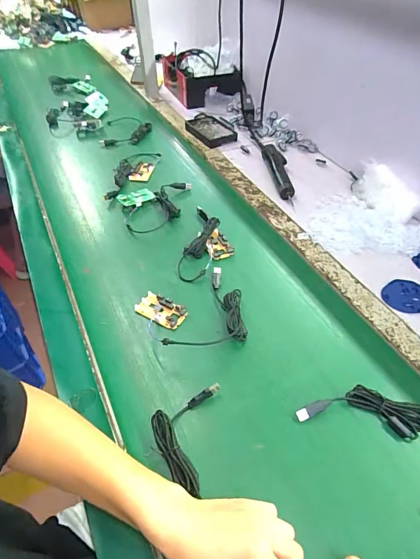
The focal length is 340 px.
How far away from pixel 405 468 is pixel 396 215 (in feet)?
1.654

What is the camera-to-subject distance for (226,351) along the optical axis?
51.8 centimetres

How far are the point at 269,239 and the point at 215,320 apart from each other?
24.1 cm

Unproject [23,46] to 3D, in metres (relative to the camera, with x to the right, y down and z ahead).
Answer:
(-0.991, -1.241, 1.912)

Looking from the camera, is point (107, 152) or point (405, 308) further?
point (107, 152)

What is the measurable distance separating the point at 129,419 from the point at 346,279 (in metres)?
0.436

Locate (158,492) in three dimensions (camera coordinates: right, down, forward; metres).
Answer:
(-0.052, 0.214, 0.334)

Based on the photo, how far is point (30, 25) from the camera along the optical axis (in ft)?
6.406

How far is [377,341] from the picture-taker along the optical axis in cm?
52.5

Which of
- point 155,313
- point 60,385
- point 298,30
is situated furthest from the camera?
point 298,30

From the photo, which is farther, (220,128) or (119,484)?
(220,128)

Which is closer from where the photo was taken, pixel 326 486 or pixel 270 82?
pixel 326 486

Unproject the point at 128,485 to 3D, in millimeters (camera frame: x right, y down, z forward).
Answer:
(-81, 206, 333)

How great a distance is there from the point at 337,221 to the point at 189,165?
41.0 cm

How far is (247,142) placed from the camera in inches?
39.79

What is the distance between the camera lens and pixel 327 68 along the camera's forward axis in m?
1.051

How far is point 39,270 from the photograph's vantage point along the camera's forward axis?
637 mm

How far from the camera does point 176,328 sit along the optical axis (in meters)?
0.541

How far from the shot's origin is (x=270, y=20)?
41.53 inches

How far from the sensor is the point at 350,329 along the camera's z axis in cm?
54.4

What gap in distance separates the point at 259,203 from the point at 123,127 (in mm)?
568

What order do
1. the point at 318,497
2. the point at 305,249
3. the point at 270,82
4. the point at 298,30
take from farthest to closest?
1. the point at 270,82
2. the point at 298,30
3. the point at 305,249
4. the point at 318,497

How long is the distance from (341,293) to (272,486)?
334 millimetres
